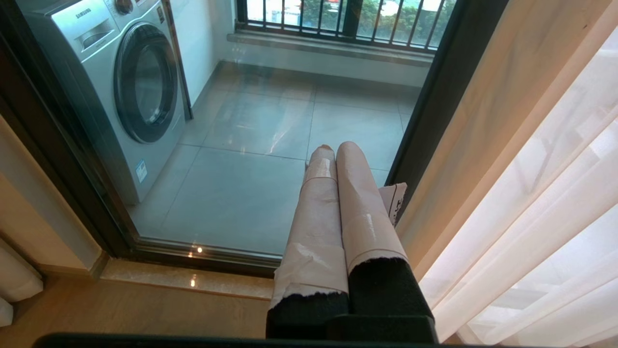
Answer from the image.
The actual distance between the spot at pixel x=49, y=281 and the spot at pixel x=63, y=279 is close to 4.6 cm.
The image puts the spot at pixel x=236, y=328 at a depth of 111.8 cm.
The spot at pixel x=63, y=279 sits 116.8 cm from the camera.
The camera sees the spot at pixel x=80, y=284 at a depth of 116.1 cm.
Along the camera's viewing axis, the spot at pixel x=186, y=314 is 113.4 cm out.
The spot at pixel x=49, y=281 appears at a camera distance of 115.9 cm.
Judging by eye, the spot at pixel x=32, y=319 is 108.2 cm from the camera.
